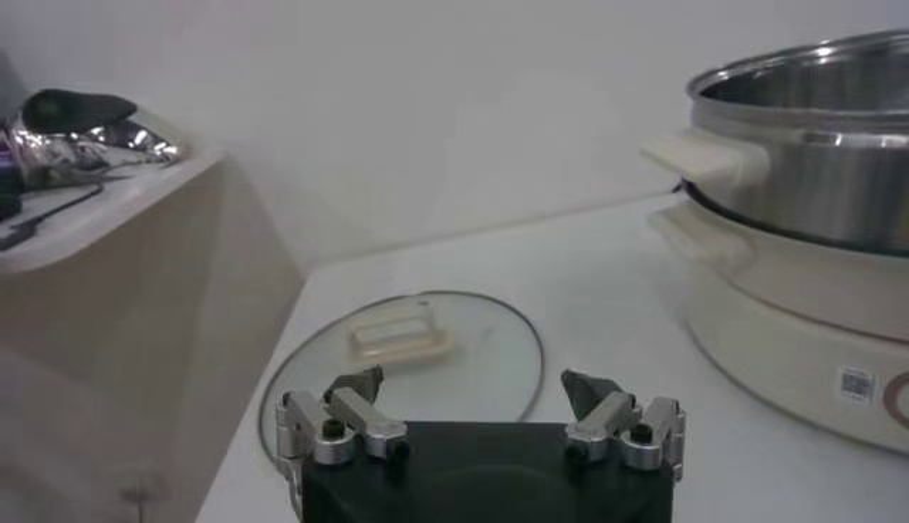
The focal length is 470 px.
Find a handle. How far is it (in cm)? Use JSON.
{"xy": [712, 158], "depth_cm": 28.1}
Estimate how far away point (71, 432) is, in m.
0.872
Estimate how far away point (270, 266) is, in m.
0.739
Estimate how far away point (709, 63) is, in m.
0.631
